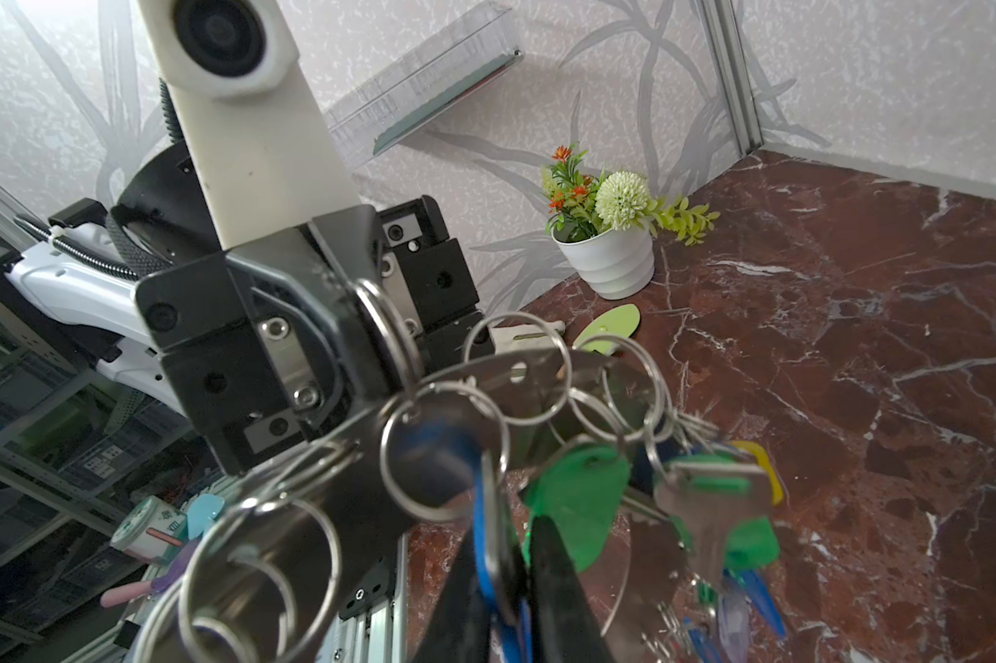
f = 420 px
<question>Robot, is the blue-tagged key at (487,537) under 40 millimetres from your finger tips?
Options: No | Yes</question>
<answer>Yes</answer>
